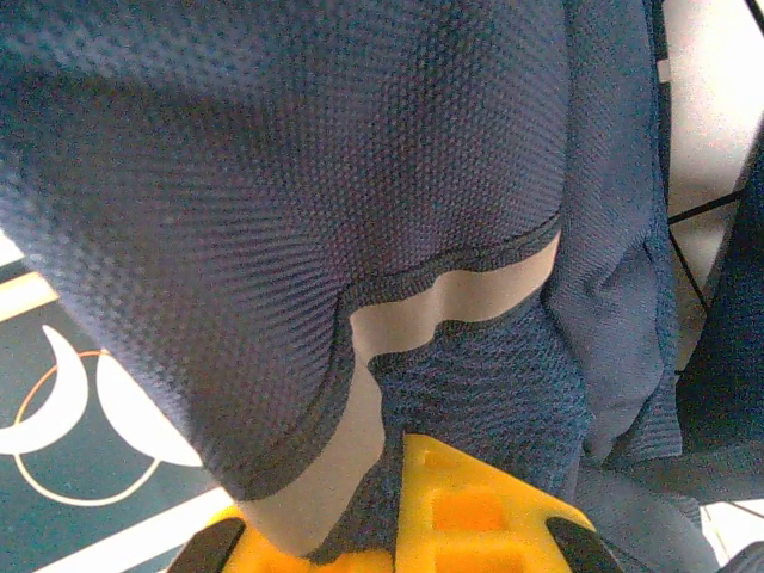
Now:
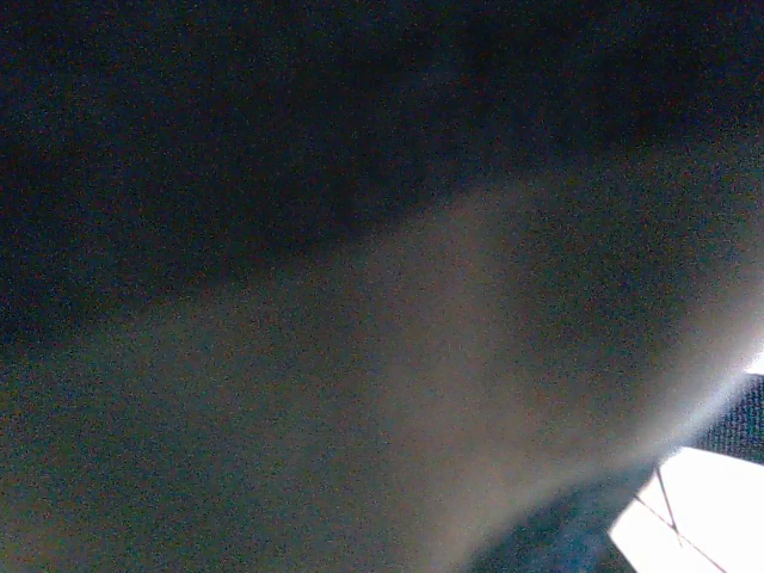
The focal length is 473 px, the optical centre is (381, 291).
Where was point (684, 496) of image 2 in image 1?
out of view
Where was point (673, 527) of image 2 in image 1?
out of view
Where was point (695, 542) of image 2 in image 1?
out of view
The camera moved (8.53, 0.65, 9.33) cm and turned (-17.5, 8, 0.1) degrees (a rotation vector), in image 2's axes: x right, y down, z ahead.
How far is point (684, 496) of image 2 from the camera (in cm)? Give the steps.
Same point in image 1: out of view, so can't triangulate
Estimated depth ~ 23.0 cm
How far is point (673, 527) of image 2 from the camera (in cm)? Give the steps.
Same point in image 1: out of view, so can't triangulate
Estimated depth ~ 25.7 cm
